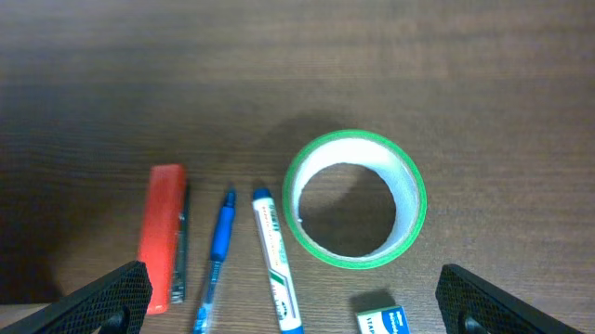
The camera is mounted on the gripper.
If a laser dot intended for the blue cap located at (261, 193) fell on the green tape roll, would the dot be off to the left or right of where it should be?
right
Facing the camera, which way do I nudge the green tape roll so it gets nearer the blue cap located at (261, 193), my right or left?
right
